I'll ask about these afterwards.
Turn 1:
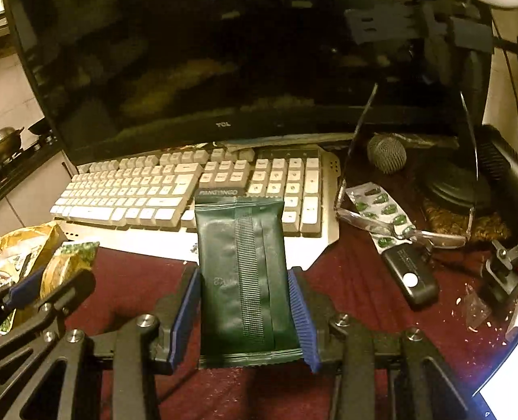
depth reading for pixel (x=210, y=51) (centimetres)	24.2
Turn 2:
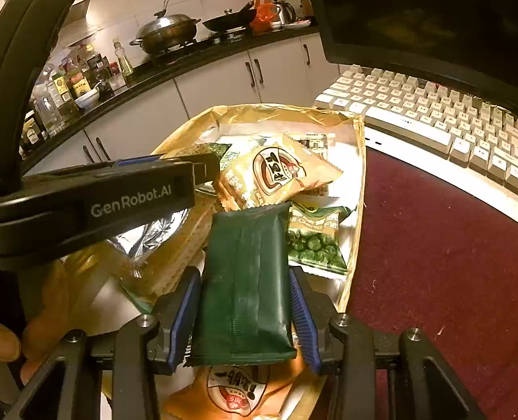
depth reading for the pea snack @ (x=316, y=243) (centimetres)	13.4
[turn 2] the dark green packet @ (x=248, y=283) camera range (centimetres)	11.3
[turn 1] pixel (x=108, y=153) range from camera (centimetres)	37.2
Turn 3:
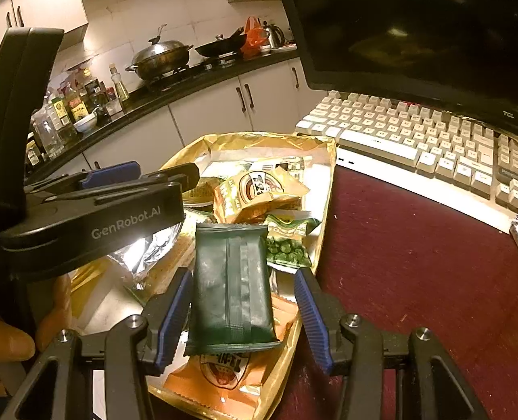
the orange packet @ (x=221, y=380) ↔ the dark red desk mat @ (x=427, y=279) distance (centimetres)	16.7
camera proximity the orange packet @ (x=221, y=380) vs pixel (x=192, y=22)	orange packet @ (x=221, y=380)
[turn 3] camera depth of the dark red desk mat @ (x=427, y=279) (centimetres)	15.8
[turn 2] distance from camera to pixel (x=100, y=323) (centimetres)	15.3
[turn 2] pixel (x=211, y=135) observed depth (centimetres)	29.7
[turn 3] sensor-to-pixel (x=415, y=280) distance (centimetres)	16.2
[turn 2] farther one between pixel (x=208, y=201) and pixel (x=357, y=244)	pixel (x=208, y=201)
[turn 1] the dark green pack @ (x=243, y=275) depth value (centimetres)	11.9
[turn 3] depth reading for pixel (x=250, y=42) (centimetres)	127.6
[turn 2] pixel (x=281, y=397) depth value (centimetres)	9.3
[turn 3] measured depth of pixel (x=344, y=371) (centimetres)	6.4
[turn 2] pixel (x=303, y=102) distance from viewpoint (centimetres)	133.0
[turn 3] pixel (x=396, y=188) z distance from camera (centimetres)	24.5
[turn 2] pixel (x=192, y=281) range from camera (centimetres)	10.1
